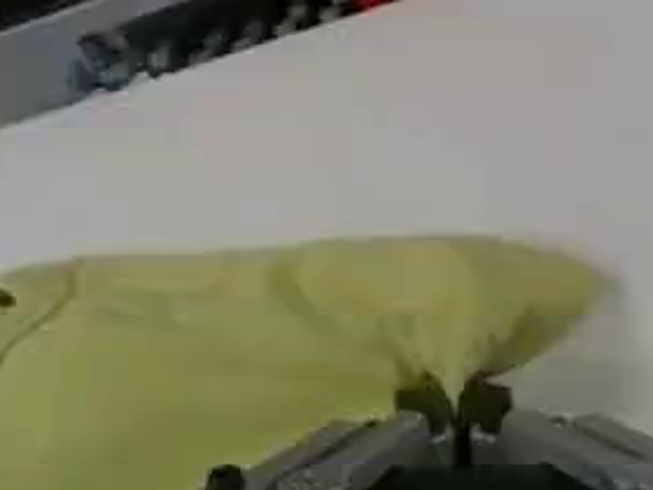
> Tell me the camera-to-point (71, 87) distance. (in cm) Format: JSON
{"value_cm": 136.2}
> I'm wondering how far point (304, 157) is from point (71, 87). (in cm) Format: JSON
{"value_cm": 109.2}
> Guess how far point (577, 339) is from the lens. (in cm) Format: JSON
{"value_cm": 22.2}
